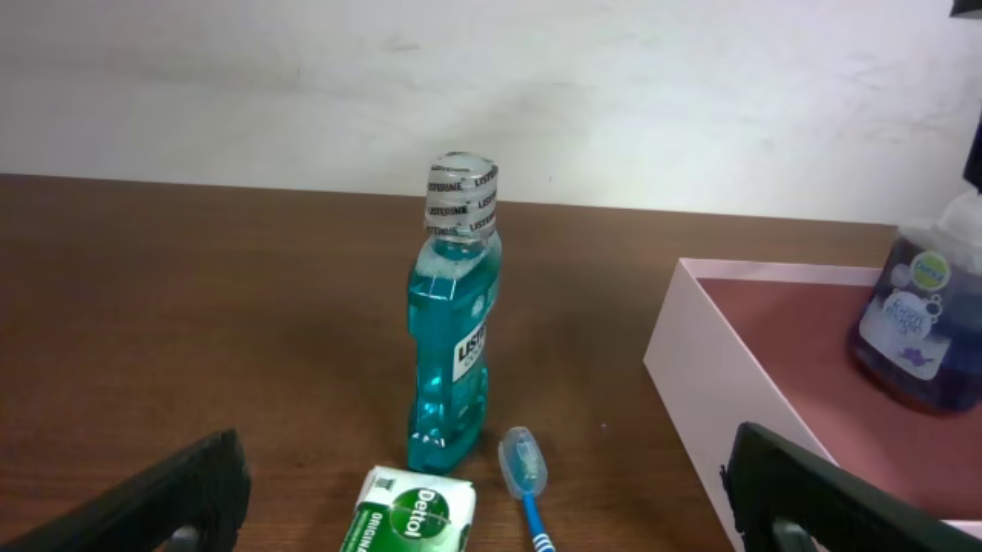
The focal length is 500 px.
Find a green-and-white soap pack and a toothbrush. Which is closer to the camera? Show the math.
Green-and-white soap pack: at (415, 508), depth ≈ 23.0 cm
Toothbrush: at (519, 457), depth ≈ 27.6 cm
Comparison: 23.0 < 27.6
Closer: green-and-white soap pack
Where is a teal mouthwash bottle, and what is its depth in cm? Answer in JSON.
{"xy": [458, 261], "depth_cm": 22.4}
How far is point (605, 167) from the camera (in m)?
0.619
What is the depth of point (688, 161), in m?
0.622
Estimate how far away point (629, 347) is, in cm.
40.2
